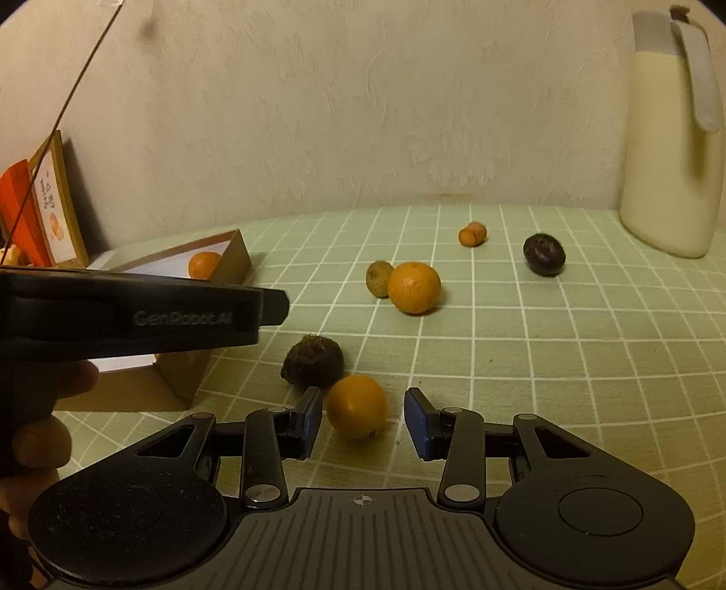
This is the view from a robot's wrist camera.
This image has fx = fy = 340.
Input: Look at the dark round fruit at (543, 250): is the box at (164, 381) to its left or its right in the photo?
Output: left
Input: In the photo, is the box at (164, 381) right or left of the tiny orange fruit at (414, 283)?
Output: left
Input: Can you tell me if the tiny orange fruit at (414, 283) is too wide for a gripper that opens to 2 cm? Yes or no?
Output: yes
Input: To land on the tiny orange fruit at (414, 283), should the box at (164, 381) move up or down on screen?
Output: up
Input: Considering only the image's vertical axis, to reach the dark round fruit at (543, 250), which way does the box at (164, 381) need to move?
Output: up
